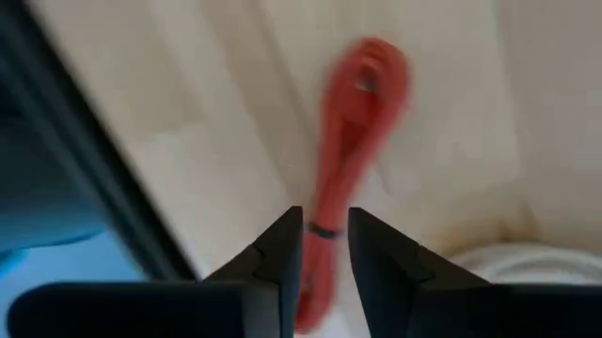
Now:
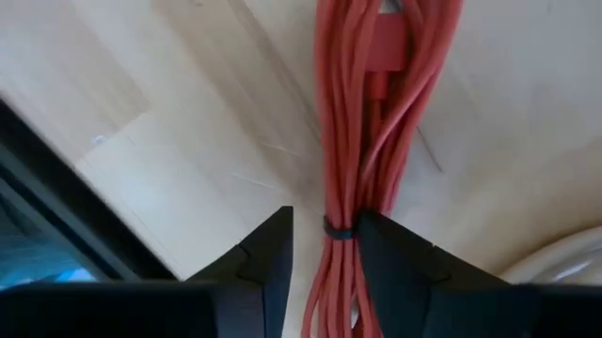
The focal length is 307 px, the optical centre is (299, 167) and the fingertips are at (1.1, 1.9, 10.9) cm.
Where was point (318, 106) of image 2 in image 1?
[320, 138]
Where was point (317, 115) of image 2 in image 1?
[318, 143]
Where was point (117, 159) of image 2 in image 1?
[164, 153]
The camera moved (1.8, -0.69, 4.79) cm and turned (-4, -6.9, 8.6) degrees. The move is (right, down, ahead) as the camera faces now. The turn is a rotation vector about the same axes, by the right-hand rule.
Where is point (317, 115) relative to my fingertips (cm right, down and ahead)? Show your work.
In image 1: (318, 143)
Lens distortion: small
Without the rotation = (318, 143) rotated by (4, 6.9, -8.6) degrees = (350, 115)
Parallax in x = 350 − 317 = 33 px
Pixels from centre = 350 − 299 = 51 px
Depth = (focal length × move right − pixels from centre × move ahead) / parallax = (307 × 1.8 − 51 × 4.79) / 33 = (552.6 − 244.29) / 33 = 308.31 / 33 = 9.3 cm
Right of the camera = (x − centre x) × depth / focal length = (317 − 299) × 9.3 / 307 = 0.5 cm
Down from the camera = (y − centre y) × depth / focal length = (115 − 167) × 9.3 / 307 = -1.6 cm
From the fingertips = (right, down, depth) − fingertips = (0.5, -1.6, 9.3) − (1.1, 1.9, 10.9) = (-0.6, -3.5, -1.6) cm
Between the fingers? no
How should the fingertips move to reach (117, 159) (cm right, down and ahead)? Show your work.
In image 1: (164, 153)
Lens distortion: small
Without the rotation = (164, 153) rotated by (4, 6.9, -8.6) degrees = (204, 149)
Parallax in x = 204 − 117 = 87 px
Pixels from centre = 204 − 299 = -95 px
Depth = (focal length × move right − pixels from centre × move ahead) / parallax = (307 × 1.8 − (-95) × 4.79) / 87 = (552.6 − (-455.05)) / 87 = 1007.65 / 87 = 11.6 cm
Right of the camera = (x − centre x) × depth / focal length = (117 − 299) × 11.6 / 307 = -6.9 cm
Down from the camera = (y − centre y) × depth / focal length = (159 − 167) × 11.6 / 307 = -0.3 cm
From the fingertips = (right, down, depth) − fingertips = (-6.9, -0.3, 11.6) − (1.1, 1.9, 10.9) = (-8.0, -2.2, 0.7) cm
Between the fingers? no
